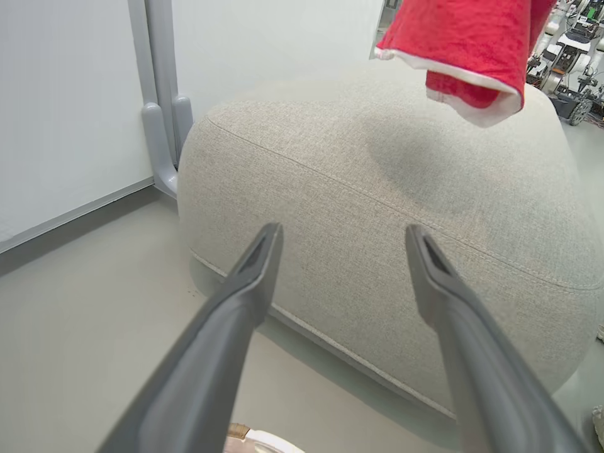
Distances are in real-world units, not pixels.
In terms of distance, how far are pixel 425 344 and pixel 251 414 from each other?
252 millimetres

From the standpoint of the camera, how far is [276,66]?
0.80 m

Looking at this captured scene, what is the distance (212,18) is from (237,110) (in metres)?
0.34

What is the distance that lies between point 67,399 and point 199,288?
21.9 centimetres

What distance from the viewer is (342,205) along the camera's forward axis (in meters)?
0.31

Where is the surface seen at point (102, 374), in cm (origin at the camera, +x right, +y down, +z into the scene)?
(-26.1, 19.5, 43.0)

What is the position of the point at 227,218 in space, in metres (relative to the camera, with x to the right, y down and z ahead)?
(-0.090, -0.010, 0.388)

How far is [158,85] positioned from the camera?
1.919 ft

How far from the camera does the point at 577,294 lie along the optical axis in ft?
0.80

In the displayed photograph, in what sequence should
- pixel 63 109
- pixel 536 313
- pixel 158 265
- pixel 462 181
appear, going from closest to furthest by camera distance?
pixel 536 313
pixel 462 181
pixel 63 109
pixel 158 265

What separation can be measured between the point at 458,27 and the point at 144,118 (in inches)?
21.82

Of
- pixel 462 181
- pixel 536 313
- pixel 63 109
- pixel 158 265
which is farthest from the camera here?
pixel 158 265

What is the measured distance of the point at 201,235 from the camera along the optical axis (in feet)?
1.44

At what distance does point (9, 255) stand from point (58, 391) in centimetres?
27.6

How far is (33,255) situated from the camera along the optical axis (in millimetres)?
551

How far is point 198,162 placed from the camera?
1.281ft

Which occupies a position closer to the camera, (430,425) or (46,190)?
(430,425)

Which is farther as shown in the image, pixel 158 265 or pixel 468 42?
pixel 158 265

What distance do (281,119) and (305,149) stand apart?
5.9 cm

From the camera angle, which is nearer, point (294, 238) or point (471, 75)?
point (471, 75)

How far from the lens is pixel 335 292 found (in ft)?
1.12

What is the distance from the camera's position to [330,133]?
356 mm

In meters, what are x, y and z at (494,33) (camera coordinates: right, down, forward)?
(0.132, -0.134, 0.192)
